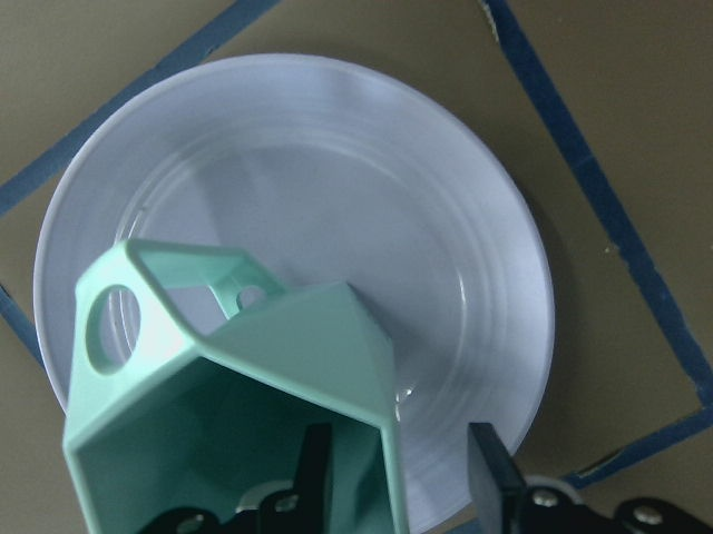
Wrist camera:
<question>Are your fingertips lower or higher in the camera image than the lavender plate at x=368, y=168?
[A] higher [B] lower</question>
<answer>B</answer>
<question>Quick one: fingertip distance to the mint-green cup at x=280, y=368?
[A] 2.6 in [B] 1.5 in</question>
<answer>A</answer>
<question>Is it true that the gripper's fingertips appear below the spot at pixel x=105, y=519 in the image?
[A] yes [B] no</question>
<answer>B</answer>
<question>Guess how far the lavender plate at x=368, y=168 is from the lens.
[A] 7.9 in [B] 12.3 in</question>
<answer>A</answer>
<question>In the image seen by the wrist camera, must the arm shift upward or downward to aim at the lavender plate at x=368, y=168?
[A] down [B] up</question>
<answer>B</answer>
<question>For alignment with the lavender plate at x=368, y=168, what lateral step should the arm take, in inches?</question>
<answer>Left 0.4 in</answer>
